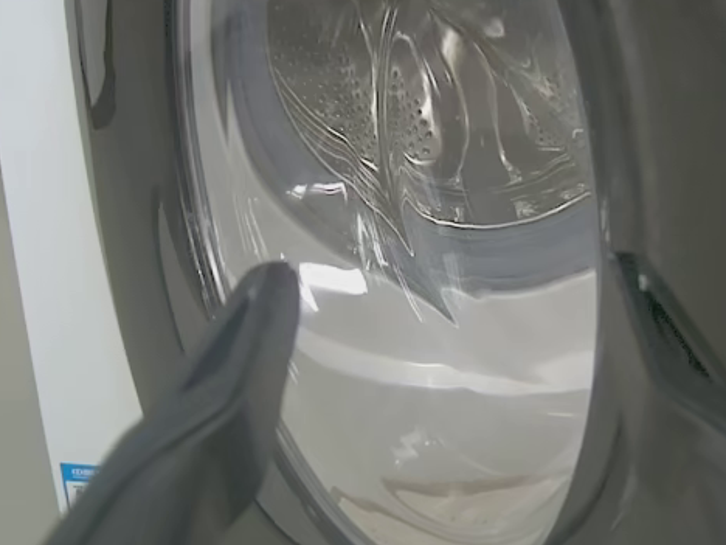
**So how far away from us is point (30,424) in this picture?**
80.4 centimeters

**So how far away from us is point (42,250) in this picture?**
50.2 centimeters

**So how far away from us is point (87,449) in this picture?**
58.0 centimeters

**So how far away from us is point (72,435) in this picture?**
57.8 centimeters

